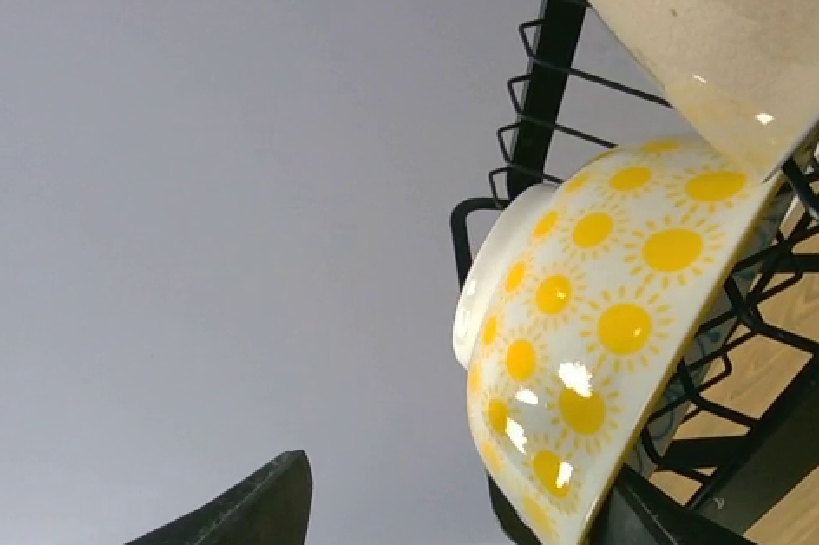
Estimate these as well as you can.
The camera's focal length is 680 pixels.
| the beige bowl @ (746, 26) L/R | right |
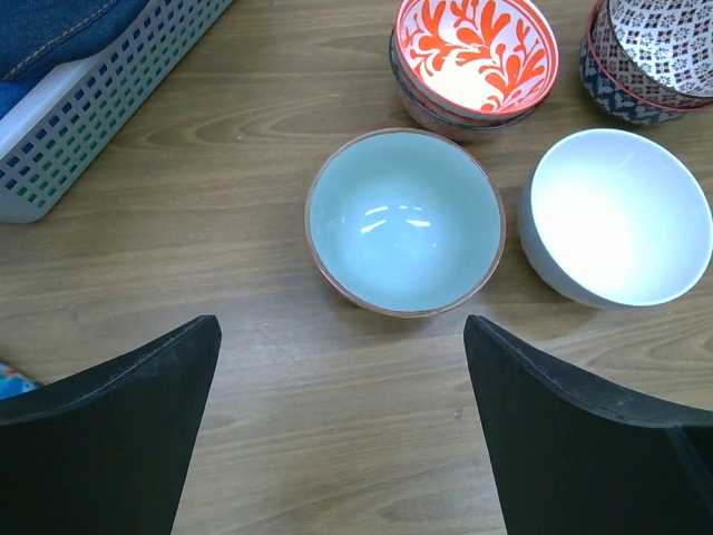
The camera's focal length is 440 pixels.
| the mint green bowl @ (403, 223) L/R | right |
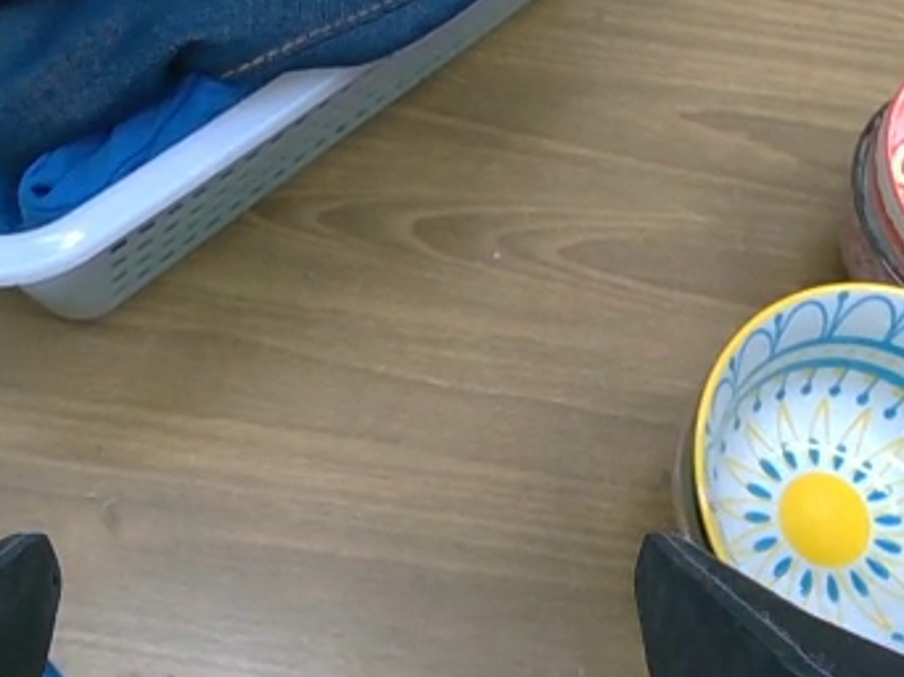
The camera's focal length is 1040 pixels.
| the yellow-and-blue bowl @ (897, 479) L/R | right |
